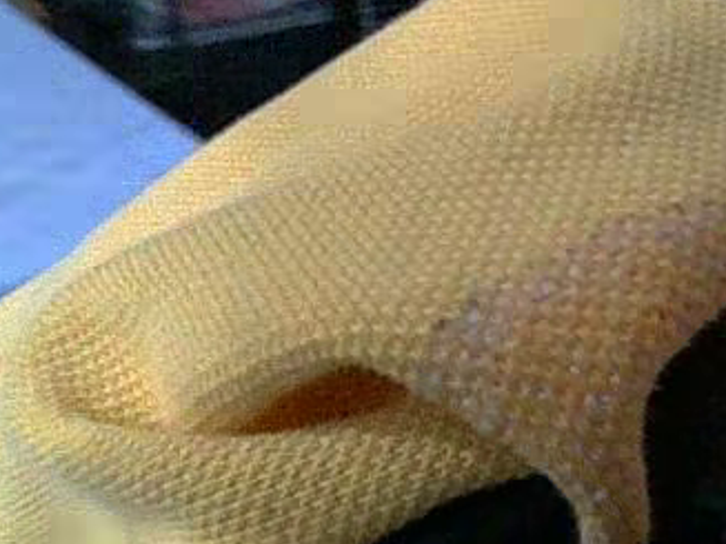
Q1. distance from the spot at (205, 378) to the cloth near (656, 209)? (Unit: cm) No need to be exact.
A1. 3

Q2. From the camera, how far is the cloth near (656, 209)? (Unit: cm) No need to be exact.
A2. 6

Q3. What is the true 3D distance from the spot at (580, 3) to the spot at (18, 365)? (Unit: cm) No need to be exact.
A3. 5

Q4. Please give distance of the spot at (187, 534) from the spot at (720, 498). (Unit: cm) No need to be exact.
A4. 4

Q5. What's the z-distance of the spot at (187, 534) from the camera? (Unit: cm) No need to be exact.
A5. 6

Q6. What's the as-the-crow-flies distance from the spot at (651, 212) to the spot at (218, 462)? (Unit: cm) No need to be exact.
A6. 3

Q7. Depth reading at the spot at (651, 212)? (Unit: cm) No need to be exact.
A7. 6

Q8. does the spot at (580, 3) sit further than 3.4cm away from the lens
A8. yep

